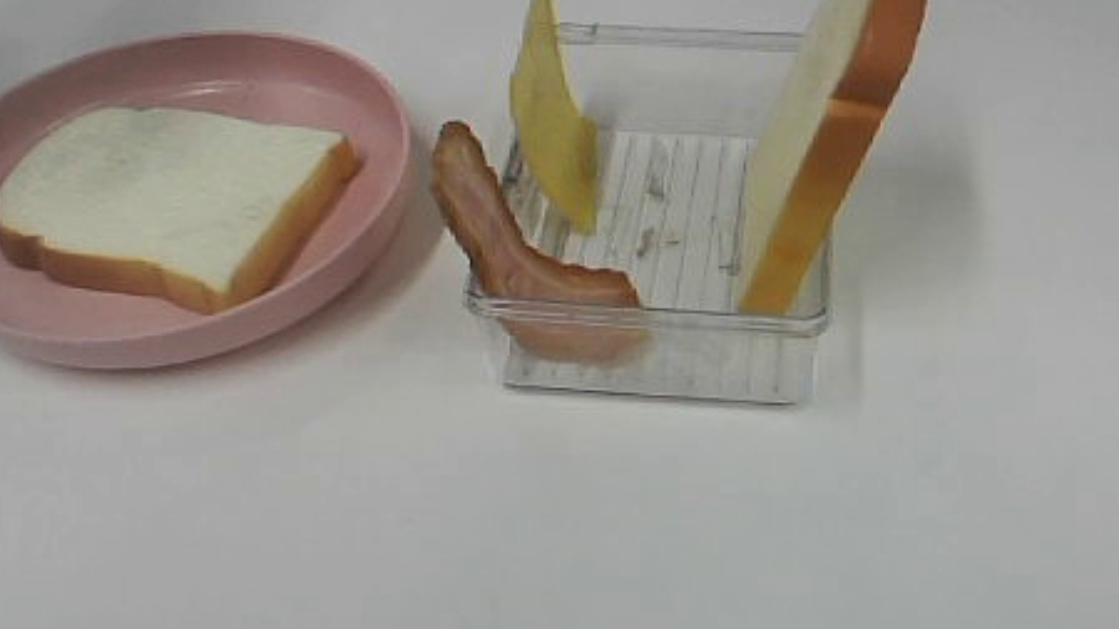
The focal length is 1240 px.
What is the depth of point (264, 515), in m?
0.445
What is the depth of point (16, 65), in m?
0.631
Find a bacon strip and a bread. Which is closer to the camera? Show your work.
Bacon strip: pixel (511, 267), depth ~ 45.6 cm
Bread: pixel (185, 205), depth ~ 51.5 cm
Comparison: 45.6 < 51.5
Closer to the camera: bacon strip
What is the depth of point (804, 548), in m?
0.433
